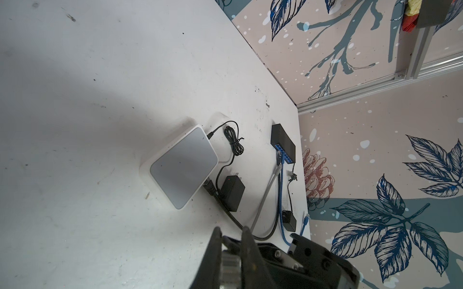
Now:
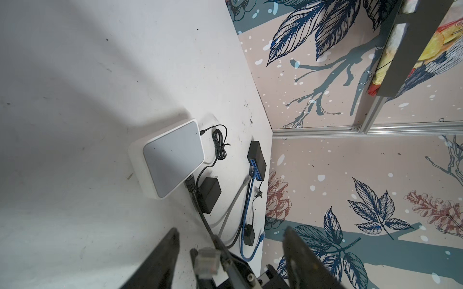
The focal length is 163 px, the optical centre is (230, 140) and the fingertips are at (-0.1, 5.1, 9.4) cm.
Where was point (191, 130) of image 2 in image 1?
[197, 137]
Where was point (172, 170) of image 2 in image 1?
[184, 181]
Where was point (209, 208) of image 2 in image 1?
[235, 206]
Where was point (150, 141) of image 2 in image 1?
[155, 160]
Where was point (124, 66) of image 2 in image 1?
[117, 98]
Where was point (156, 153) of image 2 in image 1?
[164, 170]
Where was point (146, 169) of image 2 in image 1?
[158, 187]
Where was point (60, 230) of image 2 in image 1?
[96, 256]
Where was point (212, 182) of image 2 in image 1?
[232, 180]
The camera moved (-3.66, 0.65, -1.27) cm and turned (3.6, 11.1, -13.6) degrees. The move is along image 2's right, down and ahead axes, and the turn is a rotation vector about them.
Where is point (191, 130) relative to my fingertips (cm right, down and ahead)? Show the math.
In image 1: (197, 137)
Lens distortion: small
Without the rotation = (197, 137) rotated by (-3.6, -11.1, 13.6) degrees = (163, 135)
Disparity in x = 163 - 191 = -28 px
Pixels from centre = 163 - 230 = -67 px
Depth = (focal length * move right - pixels from centre * move ahead) / disparity = (163 * (-3.66) - (-67) * (-1.27)) / (-28) = (-596.58 - 85.09) / (-28) = -681.67 / (-28) = 24.3 cm
Right of the camera = (x - centre x) * depth / focal length = (191 - 230) * 24.3 / 163 = -5.8 cm
Down from the camera = (y - centre y) * depth / focal length = (130 - 140) * 24.3 / 163 = -1.5 cm
From the fingertips = (right, down, depth) - fingertips = (-5.8, -1.5, 24.3) - (-0.1, 5.1, 9.4) = (-5.7, -6.6, 14.9) cm
Between the fingers? no
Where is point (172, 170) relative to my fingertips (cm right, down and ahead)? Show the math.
In image 1: (184, 181)
Lens distortion: small
Without the rotation = (184, 181) rotated by (-3.6, -11.1, 13.6) degrees = (136, 179)
Disparity in x = 136 - 172 = -36 px
Pixels from centre = 136 - 230 = -94 px
Depth = (focal length * move right - pixels from centre * move ahead) / disparity = (163 * (-3.66) - (-94) * (-1.27)) / (-36) = (-596.58 - 119.38) / (-36) = -715.96 / (-36) = 19.9 cm
Right of the camera: about -7.1 cm
Down from the camera: about 3.4 cm
From the fingertips = (right, down, depth) - fingertips = (-7.1, 3.4, 19.9) - (-0.1, 5.1, 9.4) = (-7.0, -1.7, 10.5) cm
Between the fingers? no
